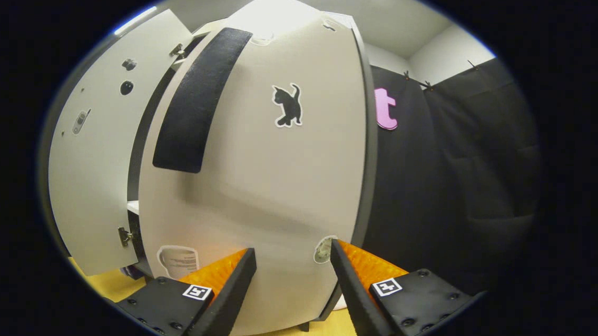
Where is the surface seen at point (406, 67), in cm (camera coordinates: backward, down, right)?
(-90.1, -90.8, 86.9)

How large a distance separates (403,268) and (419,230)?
0.907 feet

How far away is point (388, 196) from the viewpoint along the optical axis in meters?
0.731

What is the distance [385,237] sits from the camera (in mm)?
700

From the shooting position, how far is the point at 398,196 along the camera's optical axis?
2.399 ft

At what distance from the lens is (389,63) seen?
0.894m

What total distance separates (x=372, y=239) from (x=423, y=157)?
579 mm

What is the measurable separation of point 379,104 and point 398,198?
573mm

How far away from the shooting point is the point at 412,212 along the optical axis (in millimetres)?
717

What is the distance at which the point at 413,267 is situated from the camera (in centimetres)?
66.4

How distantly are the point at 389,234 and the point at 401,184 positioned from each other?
29.2cm

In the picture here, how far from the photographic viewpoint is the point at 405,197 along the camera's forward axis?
73.0 cm

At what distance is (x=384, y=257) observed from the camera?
0.685m

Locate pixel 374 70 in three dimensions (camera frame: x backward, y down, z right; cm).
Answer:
(-84.3, -72.1, 50.4)

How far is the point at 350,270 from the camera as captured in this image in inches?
3.52

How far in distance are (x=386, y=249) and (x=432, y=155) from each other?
65.2 cm

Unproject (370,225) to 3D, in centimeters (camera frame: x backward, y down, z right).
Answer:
(-70.8, 30.6, 34.5)

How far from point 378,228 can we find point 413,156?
46.9 centimetres
